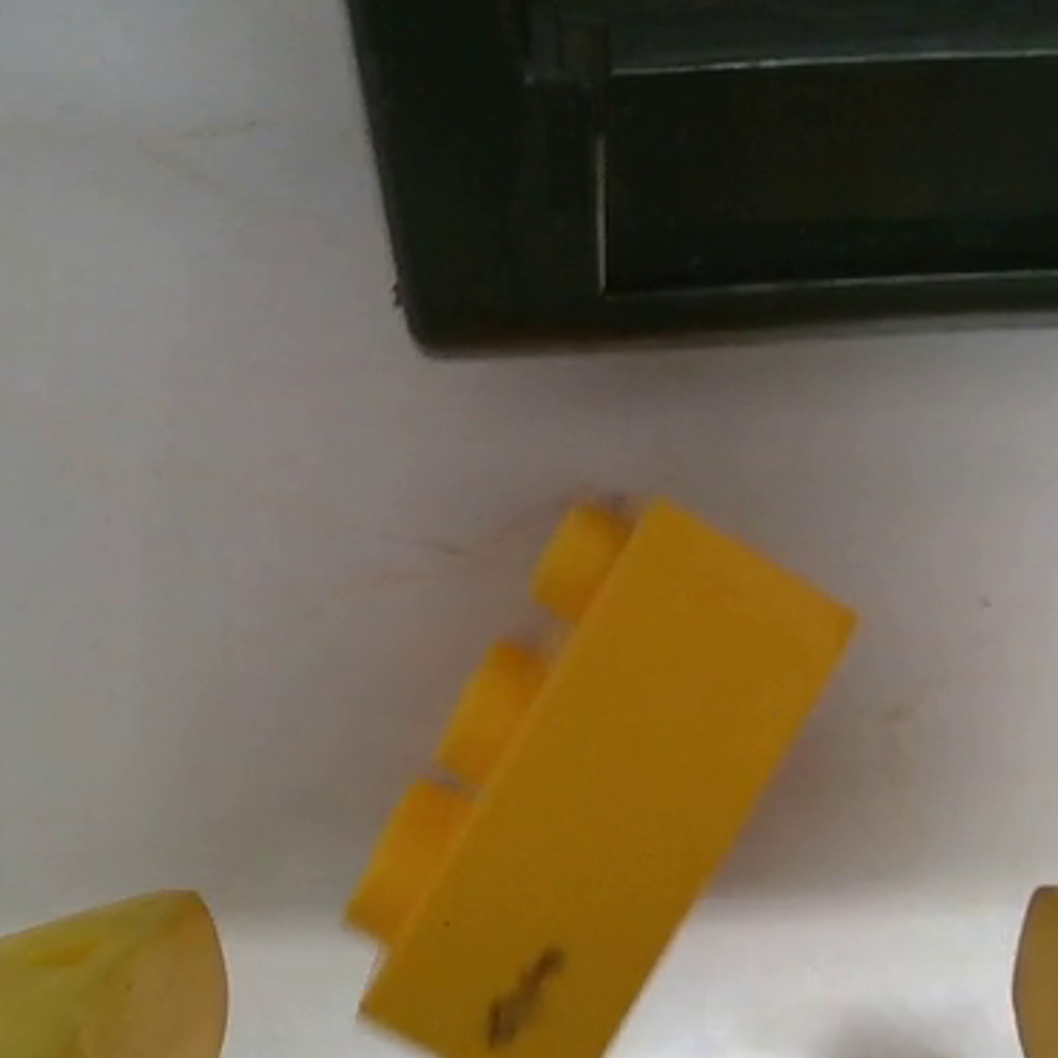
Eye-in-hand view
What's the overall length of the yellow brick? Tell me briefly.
0.046 metres or so.
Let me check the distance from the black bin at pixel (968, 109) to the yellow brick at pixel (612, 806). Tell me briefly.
Roughly 0.057 metres in a straight line.
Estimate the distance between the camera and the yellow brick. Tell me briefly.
0.087 metres, roughly.
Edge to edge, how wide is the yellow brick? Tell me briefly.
Close to 0.025 metres.
